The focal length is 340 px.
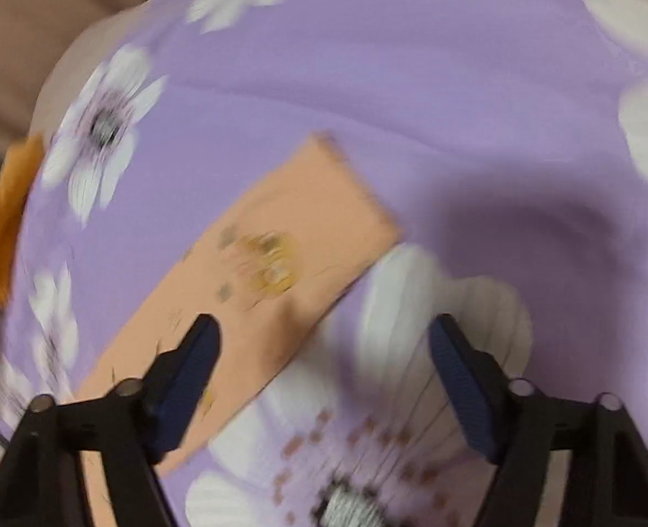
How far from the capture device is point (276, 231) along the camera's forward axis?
0.559 ft

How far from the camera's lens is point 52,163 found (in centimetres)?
34.7

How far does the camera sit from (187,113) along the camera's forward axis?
256 millimetres

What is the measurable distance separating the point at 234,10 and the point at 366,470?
397 mm

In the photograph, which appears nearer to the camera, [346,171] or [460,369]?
[460,369]

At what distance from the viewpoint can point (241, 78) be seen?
0.742 ft

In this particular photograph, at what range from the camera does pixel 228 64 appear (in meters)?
0.243

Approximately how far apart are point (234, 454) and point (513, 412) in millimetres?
142

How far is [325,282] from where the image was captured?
5.91 inches

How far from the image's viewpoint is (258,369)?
158 mm

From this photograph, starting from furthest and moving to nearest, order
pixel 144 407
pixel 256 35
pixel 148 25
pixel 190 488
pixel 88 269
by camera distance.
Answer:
pixel 148 25 > pixel 88 269 > pixel 256 35 > pixel 190 488 > pixel 144 407

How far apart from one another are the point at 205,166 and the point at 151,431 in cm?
19.0

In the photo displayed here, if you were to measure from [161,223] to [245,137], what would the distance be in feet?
0.304

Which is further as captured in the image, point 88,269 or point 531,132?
point 88,269

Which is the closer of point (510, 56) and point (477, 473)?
point (477, 473)

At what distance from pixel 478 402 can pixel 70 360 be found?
390mm

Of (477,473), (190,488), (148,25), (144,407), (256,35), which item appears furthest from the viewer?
(148,25)

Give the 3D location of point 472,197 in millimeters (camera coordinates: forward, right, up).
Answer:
(125, 60, 26)

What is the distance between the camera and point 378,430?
0.123m

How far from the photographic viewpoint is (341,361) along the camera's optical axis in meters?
0.139

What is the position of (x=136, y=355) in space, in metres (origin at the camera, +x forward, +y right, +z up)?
(0.215, -0.136, -0.070)

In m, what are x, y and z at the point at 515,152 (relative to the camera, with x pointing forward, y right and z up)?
(0.117, 0.078, 0.044)

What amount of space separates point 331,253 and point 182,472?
16.5 cm
